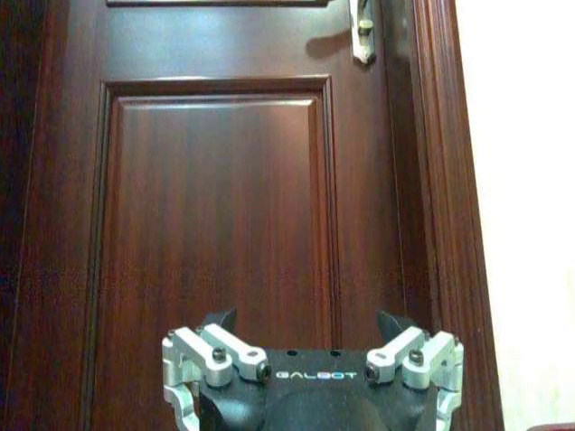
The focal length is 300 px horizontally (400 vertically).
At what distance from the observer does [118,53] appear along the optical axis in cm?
57.6

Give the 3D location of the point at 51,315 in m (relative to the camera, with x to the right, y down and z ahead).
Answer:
(-0.397, 0.127, 0.498)

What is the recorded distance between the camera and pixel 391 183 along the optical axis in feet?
1.808

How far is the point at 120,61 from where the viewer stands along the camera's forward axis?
0.574 metres

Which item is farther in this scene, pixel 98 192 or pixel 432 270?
pixel 98 192

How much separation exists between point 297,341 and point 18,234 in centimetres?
49.1

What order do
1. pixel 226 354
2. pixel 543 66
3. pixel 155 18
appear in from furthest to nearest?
pixel 155 18, pixel 543 66, pixel 226 354

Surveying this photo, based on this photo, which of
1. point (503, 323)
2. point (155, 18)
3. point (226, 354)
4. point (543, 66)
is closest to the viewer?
point (226, 354)

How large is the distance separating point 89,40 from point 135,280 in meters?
0.366

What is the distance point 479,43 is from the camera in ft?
1.614

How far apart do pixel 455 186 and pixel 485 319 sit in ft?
0.482

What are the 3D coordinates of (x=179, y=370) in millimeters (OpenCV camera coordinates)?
(-56, 60, 152)

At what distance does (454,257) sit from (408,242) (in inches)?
3.37

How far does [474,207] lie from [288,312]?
1.045ft

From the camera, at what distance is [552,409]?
1.318 ft

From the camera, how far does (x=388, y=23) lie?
57.7cm

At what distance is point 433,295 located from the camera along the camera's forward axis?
0.426 metres

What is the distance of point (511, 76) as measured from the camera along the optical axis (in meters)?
0.484

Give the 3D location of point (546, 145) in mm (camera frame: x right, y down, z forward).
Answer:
(419, -85, 467)

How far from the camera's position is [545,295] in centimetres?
42.8

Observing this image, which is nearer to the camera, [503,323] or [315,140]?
[503,323]

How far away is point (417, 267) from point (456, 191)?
4.17 inches

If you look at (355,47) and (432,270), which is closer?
(432,270)
